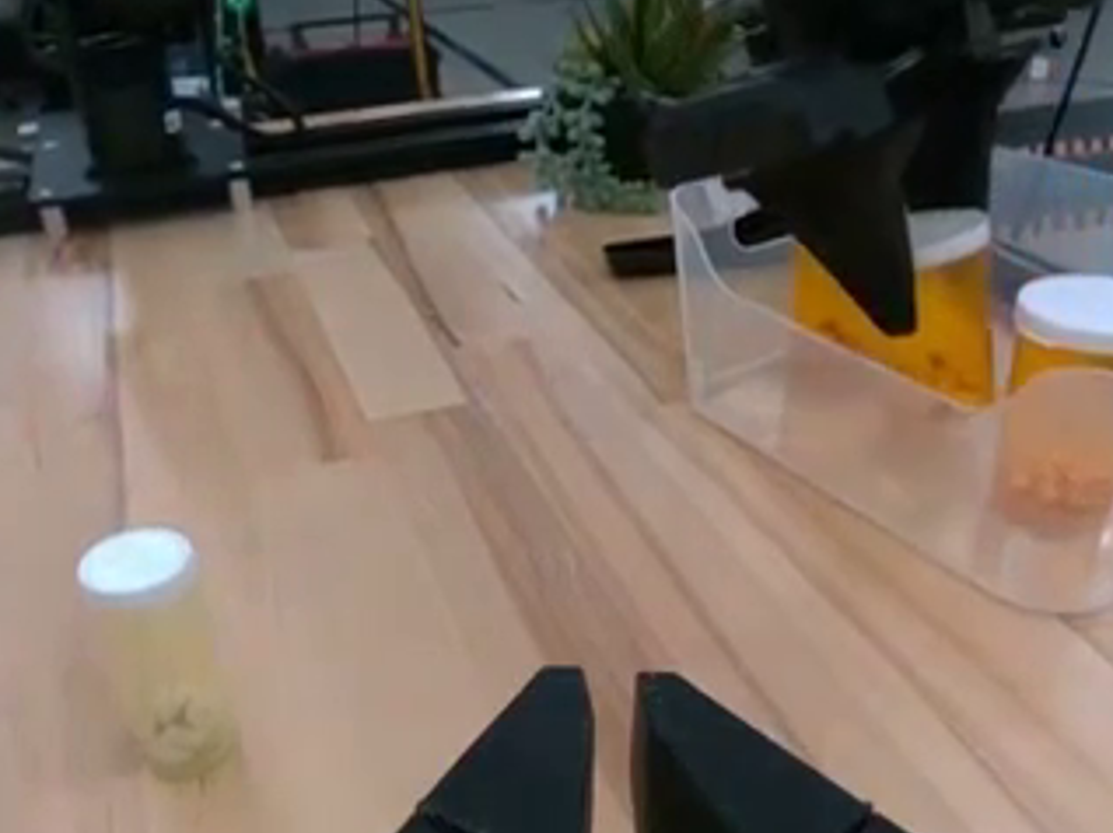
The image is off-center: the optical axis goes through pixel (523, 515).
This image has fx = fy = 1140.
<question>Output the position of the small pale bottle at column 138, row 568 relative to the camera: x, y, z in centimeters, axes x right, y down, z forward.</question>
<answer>-9.0, 1.2, 27.0</answer>
